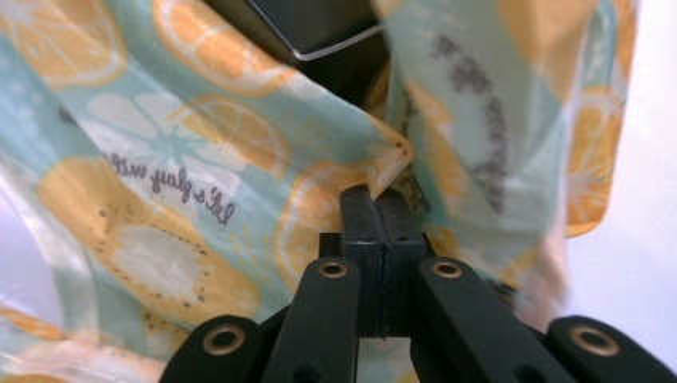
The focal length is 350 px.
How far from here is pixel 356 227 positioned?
83 mm

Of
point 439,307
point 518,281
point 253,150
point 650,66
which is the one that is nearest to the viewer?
point 439,307

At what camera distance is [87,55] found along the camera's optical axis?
10.5 cm

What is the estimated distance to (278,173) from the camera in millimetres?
113

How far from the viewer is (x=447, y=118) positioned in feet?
0.311

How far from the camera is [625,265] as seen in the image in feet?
0.504

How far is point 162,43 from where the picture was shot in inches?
4.49

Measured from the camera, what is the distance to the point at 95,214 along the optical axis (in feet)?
0.408

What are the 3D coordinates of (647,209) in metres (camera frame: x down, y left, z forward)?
(0.009, -0.149, 0.166)

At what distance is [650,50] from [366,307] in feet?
0.807

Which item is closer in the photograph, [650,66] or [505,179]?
[505,179]

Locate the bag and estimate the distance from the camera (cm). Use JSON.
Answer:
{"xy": [174, 198], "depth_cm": 11.6}

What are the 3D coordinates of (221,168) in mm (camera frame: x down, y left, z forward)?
(-7, 38, 112)

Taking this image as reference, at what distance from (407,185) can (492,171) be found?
28mm

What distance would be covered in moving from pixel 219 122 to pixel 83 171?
0.217 ft

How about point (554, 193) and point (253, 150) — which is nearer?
point (554, 193)

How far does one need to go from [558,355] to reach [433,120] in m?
0.062

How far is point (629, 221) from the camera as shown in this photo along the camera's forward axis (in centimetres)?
16.2
